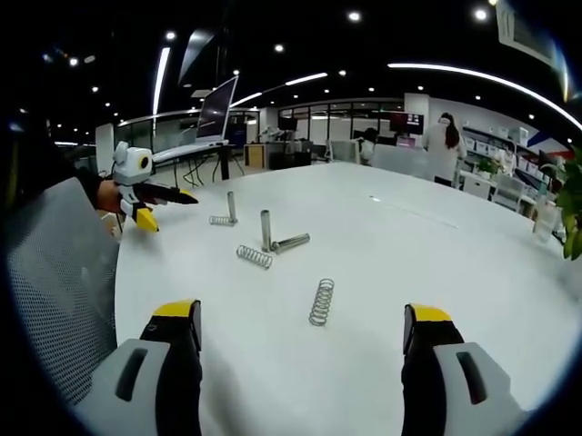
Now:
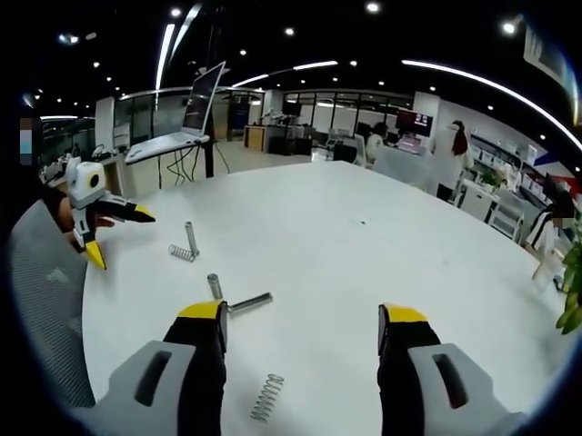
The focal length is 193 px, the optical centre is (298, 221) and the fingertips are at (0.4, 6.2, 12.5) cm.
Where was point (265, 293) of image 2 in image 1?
[304, 234]
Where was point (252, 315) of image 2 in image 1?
[295, 250]
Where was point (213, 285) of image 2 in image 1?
[265, 218]
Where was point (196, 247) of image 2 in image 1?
[235, 215]
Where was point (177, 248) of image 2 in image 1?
[217, 217]
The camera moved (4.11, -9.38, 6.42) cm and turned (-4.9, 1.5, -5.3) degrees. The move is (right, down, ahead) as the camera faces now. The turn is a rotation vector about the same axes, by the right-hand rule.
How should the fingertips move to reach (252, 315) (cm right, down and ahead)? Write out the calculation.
Match in image 1: (295, 250)
Lens distortion: too large to triangulate
Depth by eye ~ 20.5 cm
Right of the camera ~ -5.5 cm
Down from the camera ~ 11.2 cm
Offset = (right, down, depth) - fingertips = (-5.5, 11.2, 20.5) - (0.4, 6.2, 12.5) = (-5.9, 5.0, 8.0) cm
Is that point where the fingertips would close? no
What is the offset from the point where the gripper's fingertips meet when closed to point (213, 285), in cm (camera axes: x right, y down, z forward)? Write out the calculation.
Match in image 1: (265, 218)
Lens distortion: too large to triangulate
Depth by eye ~ 17.6 cm
Right of the camera ~ -8.8 cm
Down from the camera ~ 6.6 cm
Offset = (right, down, depth) - fingertips = (-8.8, 6.6, 17.6) - (0.4, 6.2, 12.5) = (-9.2, 0.4, 5.1) cm
Is that point where the fingertips would close? no
